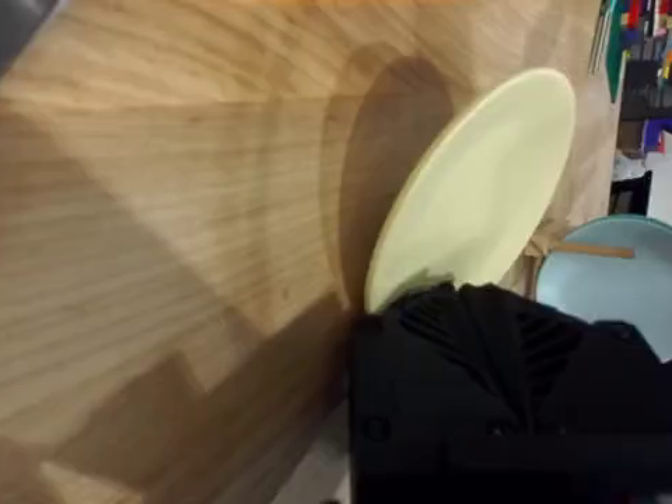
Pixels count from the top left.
How far off is point 21,342 from whoever took this picture, in inches? Return JSON. -> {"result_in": 3.1}
which one is more distant point 650,105 or point 265,27
Return JSON. -> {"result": "point 650,105"}
Of point 303,125 and point 655,157, which lies nearer to the camera? Return JSON. -> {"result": "point 303,125"}
Of point 56,340 and point 259,305, which is a longer way from the camera? Return JSON. -> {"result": "point 259,305"}
I'm wondering how far point 303,125 is from point 650,105. (Unit: inches) Return JSON. -> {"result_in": 79.8}
